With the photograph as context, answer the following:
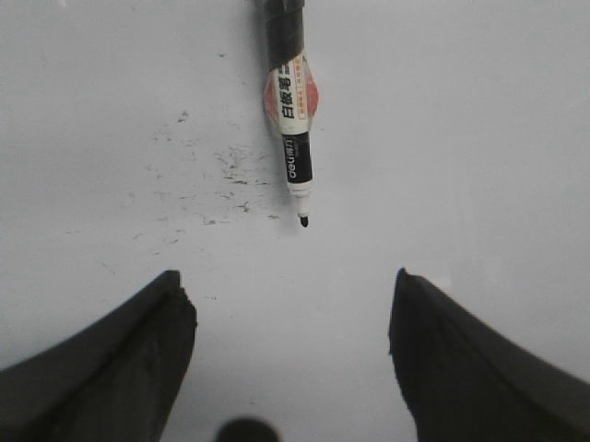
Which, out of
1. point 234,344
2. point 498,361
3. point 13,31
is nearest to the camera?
point 498,361

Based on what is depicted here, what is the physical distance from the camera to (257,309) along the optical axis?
1.027 ft

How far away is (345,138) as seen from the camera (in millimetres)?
267

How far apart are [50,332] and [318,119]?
0.233m

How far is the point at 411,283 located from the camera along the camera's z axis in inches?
4.47

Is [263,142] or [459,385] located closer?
[459,385]

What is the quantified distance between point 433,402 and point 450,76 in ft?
0.664

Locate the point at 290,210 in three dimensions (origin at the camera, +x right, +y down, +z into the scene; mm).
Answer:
(-3, 6, 284)

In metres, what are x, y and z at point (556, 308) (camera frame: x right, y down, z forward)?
(0.185, 0.077, 0.325)

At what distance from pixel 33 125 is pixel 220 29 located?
118 millimetres

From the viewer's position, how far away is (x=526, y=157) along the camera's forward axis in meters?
0.276

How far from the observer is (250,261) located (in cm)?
29.7

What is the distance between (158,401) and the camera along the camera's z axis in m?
0.099

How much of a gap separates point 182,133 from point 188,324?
16.2 centimetres

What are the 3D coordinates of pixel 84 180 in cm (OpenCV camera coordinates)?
(-12.5, -1.2, 26.8)

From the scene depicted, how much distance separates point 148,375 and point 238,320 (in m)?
0.229

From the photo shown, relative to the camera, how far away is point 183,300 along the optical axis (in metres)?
0.116

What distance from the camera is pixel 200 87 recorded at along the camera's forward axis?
251 millimetres

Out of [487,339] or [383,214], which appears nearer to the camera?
[487,339]

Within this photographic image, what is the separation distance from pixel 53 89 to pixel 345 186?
0.567ft

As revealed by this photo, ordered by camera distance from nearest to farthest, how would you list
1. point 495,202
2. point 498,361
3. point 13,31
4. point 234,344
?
point 498,361 → point 13,31 → point 495,202 → point 234,344

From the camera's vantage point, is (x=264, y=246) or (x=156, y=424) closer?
(x=156, y=424)

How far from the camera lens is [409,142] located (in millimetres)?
269
